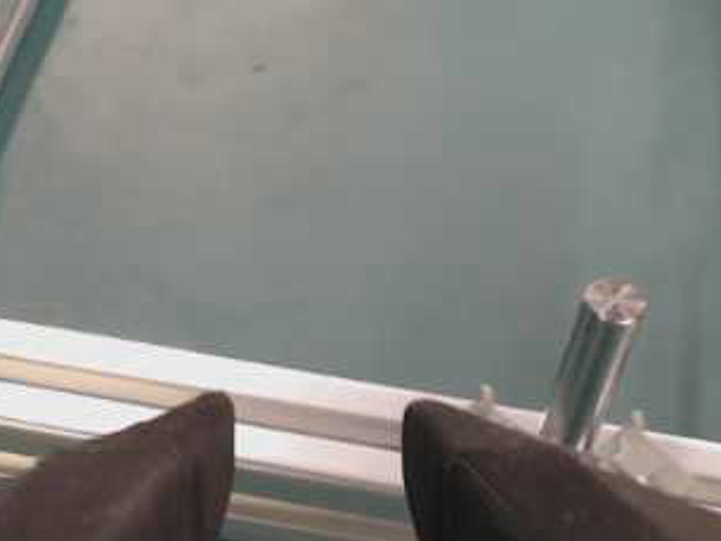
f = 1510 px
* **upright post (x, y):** (x=592, y=360)
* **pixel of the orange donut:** not found
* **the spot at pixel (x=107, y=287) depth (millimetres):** 391
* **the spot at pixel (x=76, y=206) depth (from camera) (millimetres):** 410
